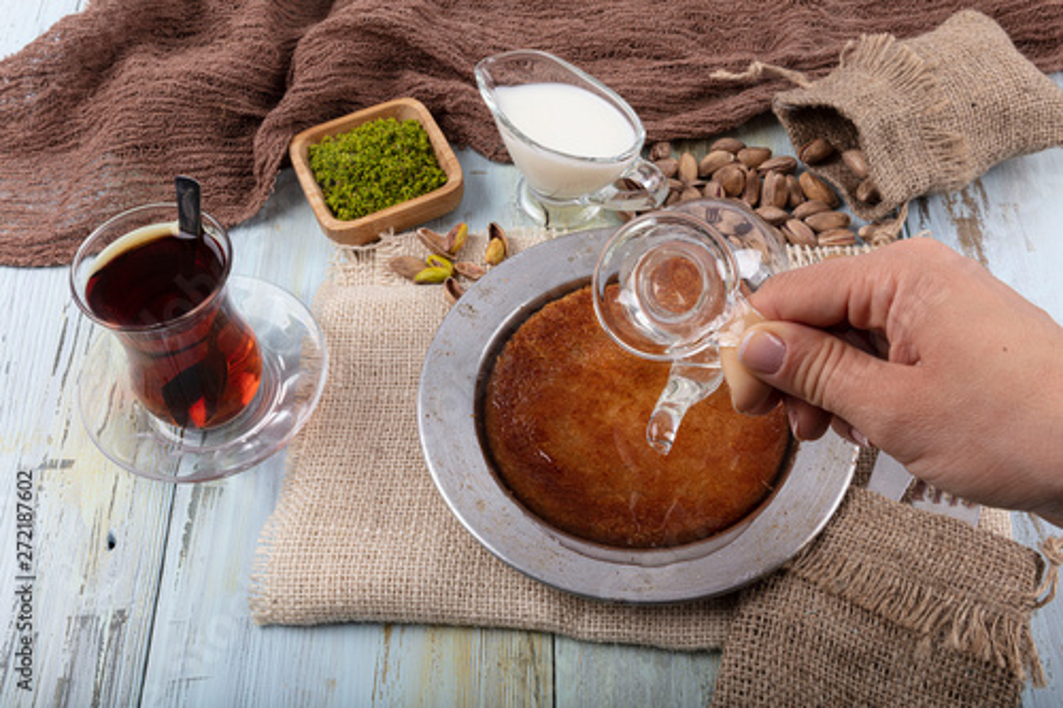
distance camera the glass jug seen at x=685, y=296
Approximately 502 mm.
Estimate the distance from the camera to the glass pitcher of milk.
Maybe 594 mm.
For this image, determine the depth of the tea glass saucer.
531 mm.
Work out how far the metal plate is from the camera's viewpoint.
It's about 493 mm away.
